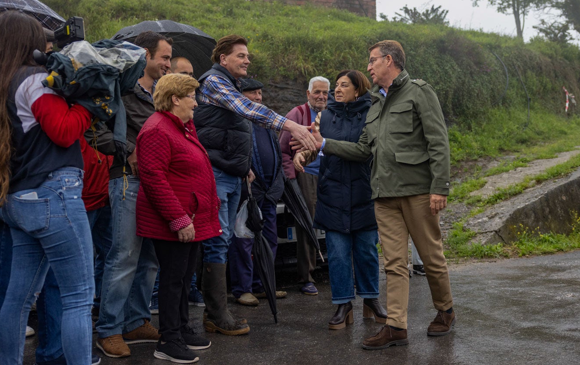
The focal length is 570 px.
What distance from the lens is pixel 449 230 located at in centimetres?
849

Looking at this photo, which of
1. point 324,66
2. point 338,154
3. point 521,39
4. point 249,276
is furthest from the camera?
point 521,39

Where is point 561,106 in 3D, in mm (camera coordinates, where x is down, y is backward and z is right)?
(-2262, -17143, 8097)

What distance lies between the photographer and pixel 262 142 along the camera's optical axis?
6.02m

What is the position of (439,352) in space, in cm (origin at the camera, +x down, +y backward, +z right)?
(115, -388, 101)

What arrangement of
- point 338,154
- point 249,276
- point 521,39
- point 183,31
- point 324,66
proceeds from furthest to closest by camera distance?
1. point 521,39
2. point 324,66
3. point 183,31
4. point 249,276
5. point 338,154

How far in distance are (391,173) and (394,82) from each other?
0.71m

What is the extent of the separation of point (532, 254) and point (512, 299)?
107 inches

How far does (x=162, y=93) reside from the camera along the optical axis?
4017 mm

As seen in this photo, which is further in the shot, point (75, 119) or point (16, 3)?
point (16, 3)

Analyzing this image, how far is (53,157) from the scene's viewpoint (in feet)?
9.80

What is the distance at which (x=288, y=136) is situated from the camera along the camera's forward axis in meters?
6.66

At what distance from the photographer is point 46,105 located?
2906 millimetres

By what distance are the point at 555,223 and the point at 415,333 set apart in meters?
5.35

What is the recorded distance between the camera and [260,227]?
4883mm

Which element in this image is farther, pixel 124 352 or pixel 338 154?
pixel 338 154

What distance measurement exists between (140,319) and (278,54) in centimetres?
898

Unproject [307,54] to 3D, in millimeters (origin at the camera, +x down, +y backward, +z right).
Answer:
(-2837, -12717, 387)

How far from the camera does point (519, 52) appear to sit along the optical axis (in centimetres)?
1733

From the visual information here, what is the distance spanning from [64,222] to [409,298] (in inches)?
139

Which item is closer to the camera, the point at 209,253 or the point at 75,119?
the point at 75,119

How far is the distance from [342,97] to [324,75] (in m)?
7.62

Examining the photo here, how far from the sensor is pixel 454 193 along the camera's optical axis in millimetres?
10097
